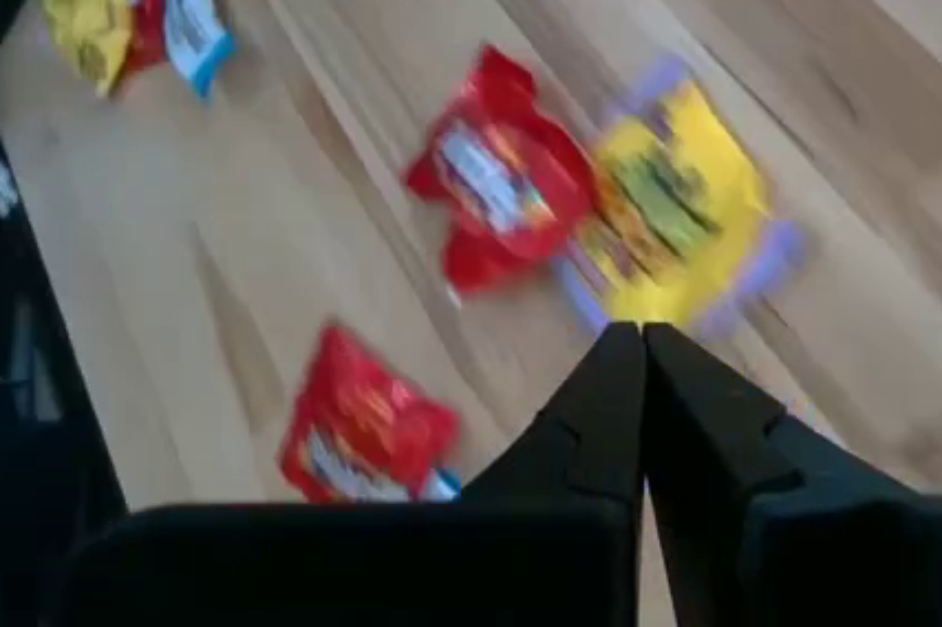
the red packet at (369,440)–the yellow candy packet at (682,250) distance (metres):
0.144
the yellow candy packet at (682,250) breadth (metres):
0.072
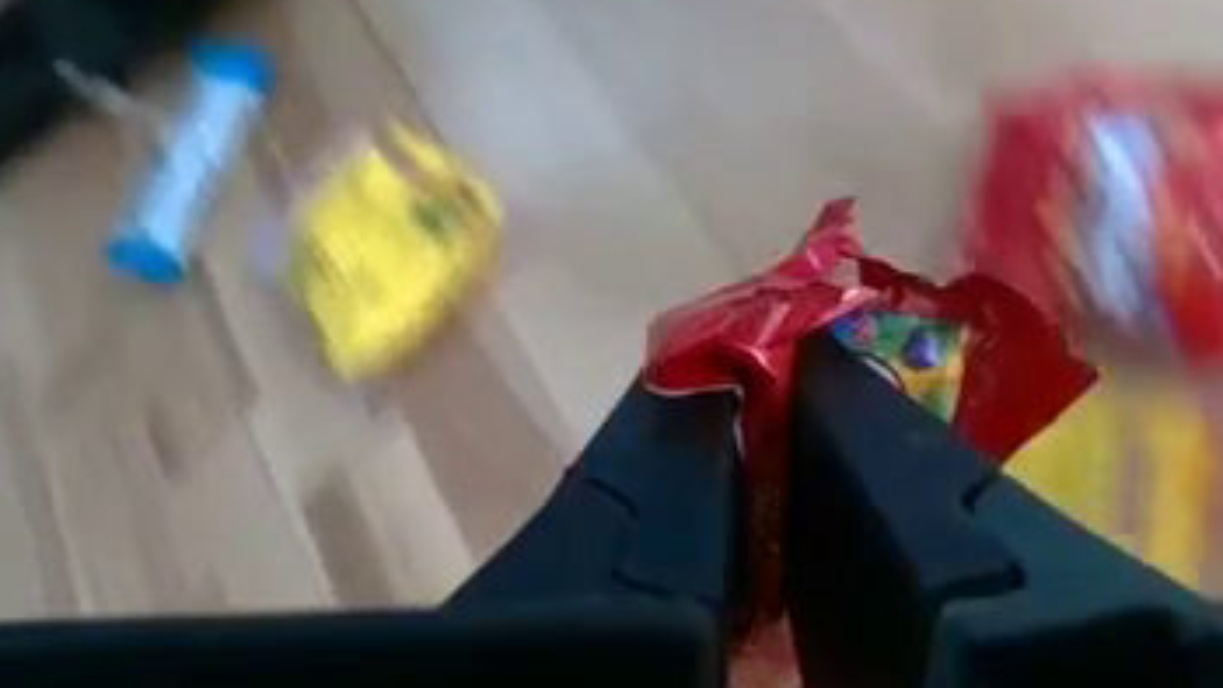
the yellow packet at (396,232)–the red packet at (1133,165) distance (metres):
0.218
the yellow packet at (396,232) breadth (metres):
0.069
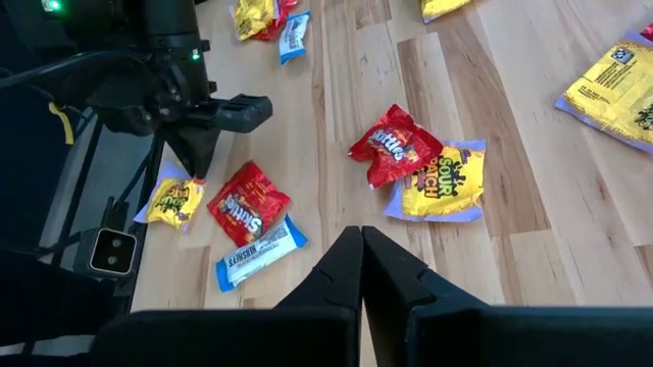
the yellow candy packet at (443,188)–the red packet at (248,204) distance (metres):
0.190
the red packet at (248,204) breadth (metres):
0.070
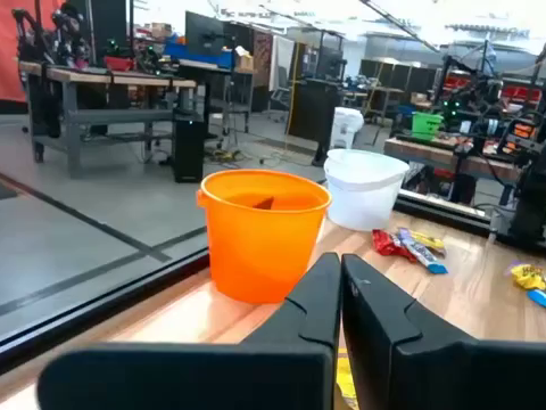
the yellow packet at (532,278)–the round orange plastic bucket at (259,256) distance (metres):
0.406
the round orange plastic bucket breadth (metres):
0.115
